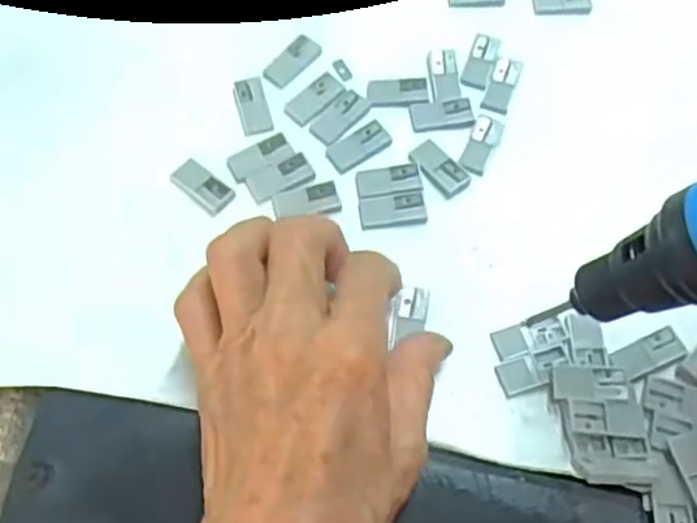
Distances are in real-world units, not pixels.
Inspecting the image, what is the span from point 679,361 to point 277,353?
159mm

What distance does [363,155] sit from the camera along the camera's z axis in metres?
0.320

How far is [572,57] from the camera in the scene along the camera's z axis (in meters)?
0.344

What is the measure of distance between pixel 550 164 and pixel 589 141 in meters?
0.021

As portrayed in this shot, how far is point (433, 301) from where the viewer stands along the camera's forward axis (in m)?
0.291

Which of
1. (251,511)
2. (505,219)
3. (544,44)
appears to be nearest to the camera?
(251,511)

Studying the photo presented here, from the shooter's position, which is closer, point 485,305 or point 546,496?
point 546,496

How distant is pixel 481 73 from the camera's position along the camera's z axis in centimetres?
34.1

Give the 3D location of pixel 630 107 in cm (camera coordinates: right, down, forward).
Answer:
(12.5, -6.8, 32.5)

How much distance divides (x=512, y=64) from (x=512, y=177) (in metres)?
0.061

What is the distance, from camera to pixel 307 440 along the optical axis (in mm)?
205

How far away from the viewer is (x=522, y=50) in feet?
1.142

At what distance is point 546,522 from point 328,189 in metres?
0.154

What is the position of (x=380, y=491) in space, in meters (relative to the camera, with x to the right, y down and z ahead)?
(0.009, 0.066, 0.212)

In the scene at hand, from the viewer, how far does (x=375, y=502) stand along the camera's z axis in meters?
0.210

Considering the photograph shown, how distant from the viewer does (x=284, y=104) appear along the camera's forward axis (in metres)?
0.331

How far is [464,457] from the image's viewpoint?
0.256 m

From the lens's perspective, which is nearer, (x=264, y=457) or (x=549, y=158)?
(x=264, y=457)

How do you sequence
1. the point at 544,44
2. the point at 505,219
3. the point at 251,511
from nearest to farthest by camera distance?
the point at 251,511, the point at 505,219, the point at 544,44

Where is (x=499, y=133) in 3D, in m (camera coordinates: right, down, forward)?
(0.068, -0.057, 0.328)

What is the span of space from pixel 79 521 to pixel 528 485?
0.501ft

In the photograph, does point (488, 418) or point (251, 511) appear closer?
point (251, 511)

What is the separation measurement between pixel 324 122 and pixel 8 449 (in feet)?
0.599
